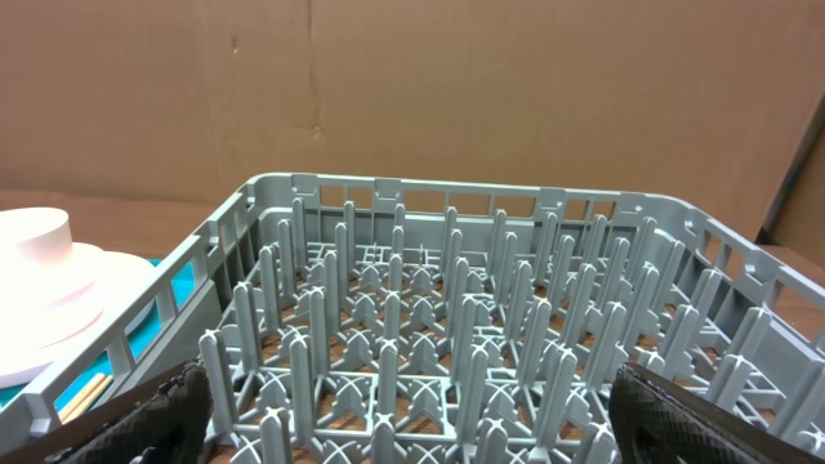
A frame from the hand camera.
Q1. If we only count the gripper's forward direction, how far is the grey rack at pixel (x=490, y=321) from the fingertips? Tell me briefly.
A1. Still 253 millimetres.

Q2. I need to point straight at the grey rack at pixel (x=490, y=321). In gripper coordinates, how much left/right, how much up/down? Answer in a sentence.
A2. The gripper should go 75 millimetres right and 172 millimetres down.

